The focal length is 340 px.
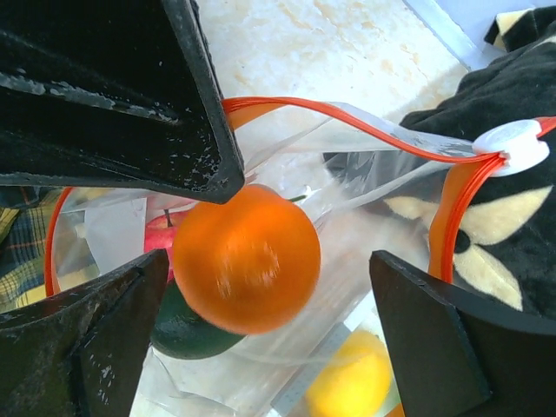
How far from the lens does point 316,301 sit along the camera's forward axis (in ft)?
1.153

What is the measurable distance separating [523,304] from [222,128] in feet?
1.160

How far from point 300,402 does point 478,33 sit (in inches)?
21.91

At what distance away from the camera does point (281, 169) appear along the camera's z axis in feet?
1.279

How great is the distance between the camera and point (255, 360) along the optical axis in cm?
32.2

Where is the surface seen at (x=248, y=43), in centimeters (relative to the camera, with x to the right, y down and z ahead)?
(-3.7, -21.7, 43.6)

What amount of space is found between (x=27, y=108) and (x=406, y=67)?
0.511 metres

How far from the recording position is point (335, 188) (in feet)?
1.300

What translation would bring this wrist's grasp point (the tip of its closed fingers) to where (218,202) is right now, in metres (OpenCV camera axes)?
(-0.015, -0.023, -0.041)

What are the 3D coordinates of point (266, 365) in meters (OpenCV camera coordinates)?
(-0.011, 0.147, 0.322)

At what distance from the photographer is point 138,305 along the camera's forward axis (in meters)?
0.118

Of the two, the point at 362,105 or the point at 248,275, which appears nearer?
the point at 248,275

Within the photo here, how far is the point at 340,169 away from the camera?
0.396 metres

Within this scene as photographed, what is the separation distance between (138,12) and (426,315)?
10.1 cm

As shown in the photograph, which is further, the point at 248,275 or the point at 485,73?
the point at 485,73

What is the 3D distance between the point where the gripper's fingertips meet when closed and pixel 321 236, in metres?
0.232

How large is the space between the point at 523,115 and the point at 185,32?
0.990 ft

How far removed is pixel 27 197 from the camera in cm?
28.3

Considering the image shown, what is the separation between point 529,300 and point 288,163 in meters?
0.273

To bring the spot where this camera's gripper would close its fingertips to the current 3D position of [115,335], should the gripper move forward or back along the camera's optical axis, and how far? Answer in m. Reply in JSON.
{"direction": "back", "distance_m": 0.048}

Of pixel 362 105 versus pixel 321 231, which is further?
pixel 362 105

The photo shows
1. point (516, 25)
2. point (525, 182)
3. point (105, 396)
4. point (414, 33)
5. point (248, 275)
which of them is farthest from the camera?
point (414, 33)

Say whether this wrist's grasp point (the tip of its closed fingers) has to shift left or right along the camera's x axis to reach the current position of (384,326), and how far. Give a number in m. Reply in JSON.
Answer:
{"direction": "right", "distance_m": 0.046}

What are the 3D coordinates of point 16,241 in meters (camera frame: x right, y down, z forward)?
(-0.231, 0.026, 0.298)

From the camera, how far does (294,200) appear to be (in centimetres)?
38.2

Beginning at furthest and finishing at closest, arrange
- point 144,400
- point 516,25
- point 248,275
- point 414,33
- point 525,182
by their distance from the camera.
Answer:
point 414,33 > point 516,25 > point 144,400 > point 525,182 > point 248,275

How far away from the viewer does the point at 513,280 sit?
0.313 metres
